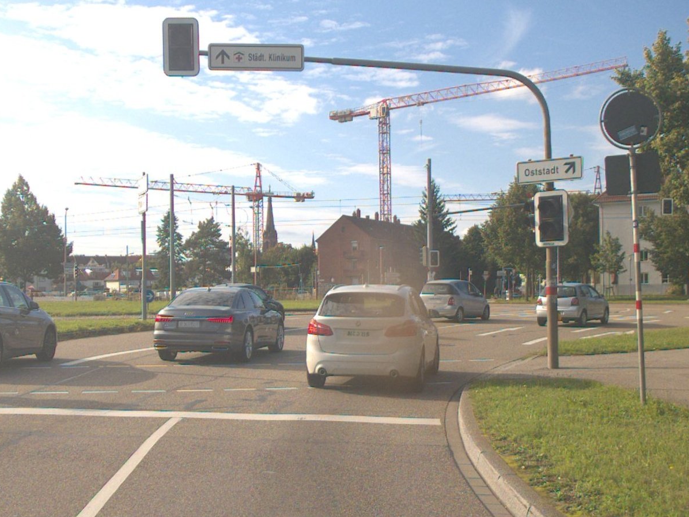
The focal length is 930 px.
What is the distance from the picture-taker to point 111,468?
7.73m

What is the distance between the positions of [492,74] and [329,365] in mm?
7134

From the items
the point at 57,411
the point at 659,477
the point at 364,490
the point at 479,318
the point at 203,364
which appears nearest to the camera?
the point at 659,477

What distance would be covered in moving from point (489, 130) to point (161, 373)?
741 cm

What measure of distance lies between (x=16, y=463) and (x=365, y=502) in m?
3.22

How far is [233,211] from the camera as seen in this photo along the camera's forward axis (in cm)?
7204

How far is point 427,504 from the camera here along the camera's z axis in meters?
6.78

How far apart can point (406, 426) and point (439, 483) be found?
301 cm

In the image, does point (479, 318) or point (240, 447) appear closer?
point (240, 447)

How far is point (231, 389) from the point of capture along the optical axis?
1384cm

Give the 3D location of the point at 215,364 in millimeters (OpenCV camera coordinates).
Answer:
(-2488, 1961, 17863)

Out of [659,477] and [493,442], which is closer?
[659,477]

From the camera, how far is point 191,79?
17.0 m

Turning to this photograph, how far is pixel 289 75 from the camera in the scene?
17.3 meters

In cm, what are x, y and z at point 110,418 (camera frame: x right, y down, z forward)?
(-274, 178, 1071)

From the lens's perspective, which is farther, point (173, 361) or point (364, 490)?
point (173, 361)

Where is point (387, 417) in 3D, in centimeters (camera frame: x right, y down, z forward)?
(51, 181, 1120)

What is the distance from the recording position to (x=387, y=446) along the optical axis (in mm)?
9076

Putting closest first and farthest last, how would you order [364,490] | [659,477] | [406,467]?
[659,477] < [364,490] < [406,467]

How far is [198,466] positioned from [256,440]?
1310mm

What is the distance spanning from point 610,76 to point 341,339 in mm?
17016

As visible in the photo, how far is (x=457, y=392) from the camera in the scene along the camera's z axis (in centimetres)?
1394

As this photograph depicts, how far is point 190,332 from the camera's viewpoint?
1759cm
